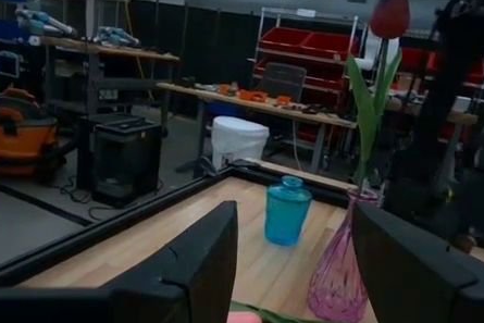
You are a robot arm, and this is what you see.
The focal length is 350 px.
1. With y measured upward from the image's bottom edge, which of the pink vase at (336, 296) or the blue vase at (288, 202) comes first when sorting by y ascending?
The pink vase
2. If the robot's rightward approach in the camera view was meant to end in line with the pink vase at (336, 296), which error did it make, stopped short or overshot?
Stopped short
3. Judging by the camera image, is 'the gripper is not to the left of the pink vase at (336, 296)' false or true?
False
